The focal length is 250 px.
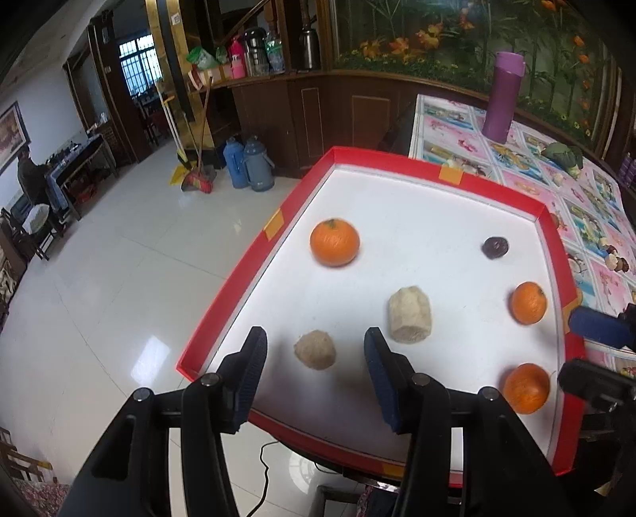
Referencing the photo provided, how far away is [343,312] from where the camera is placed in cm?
15.7

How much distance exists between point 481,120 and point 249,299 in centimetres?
66.0

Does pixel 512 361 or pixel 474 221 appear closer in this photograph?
pixel 512 361

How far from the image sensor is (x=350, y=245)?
0.542 ft

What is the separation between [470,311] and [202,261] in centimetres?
130.0

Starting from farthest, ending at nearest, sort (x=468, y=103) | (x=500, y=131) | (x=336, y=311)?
1. (x=468, y=103)
2. (x=500, y=131)
3. (x=336, y=311)

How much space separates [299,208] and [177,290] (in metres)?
1.16

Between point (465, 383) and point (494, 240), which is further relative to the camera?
point (494, 240)

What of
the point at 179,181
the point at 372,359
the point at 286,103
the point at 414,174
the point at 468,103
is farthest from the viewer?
the point at 179,181

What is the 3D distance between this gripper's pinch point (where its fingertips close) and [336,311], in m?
0.03

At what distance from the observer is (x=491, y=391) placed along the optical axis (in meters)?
0.06

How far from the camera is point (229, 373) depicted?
8.4cm

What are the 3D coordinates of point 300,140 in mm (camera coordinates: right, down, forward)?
(-96, -799, 1379)

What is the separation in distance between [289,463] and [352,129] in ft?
5.59

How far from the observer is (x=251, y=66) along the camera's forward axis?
1.15m

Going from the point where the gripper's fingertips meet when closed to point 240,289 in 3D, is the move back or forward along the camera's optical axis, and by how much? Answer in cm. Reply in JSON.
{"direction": "forward", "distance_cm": 3.1}

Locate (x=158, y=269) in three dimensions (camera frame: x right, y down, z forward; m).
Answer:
(-0.920, 0.004, 1.225)

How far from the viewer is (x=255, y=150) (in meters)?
1.35

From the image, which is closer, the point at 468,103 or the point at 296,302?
the point at 296,302

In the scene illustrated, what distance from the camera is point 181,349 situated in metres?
0.93

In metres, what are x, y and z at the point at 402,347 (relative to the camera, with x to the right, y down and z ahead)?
(0.053, 0.047, 0.137)

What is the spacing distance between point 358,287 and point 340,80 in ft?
4.63

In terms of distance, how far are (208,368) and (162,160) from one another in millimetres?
3039

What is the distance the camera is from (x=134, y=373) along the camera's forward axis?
850mm

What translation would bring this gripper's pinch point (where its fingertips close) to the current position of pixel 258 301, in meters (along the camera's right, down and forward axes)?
(-0.040, -0.012, 0.038)

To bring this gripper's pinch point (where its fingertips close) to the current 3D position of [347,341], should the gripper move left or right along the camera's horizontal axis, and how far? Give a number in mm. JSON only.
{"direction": "right", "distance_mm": 20}

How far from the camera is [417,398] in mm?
69
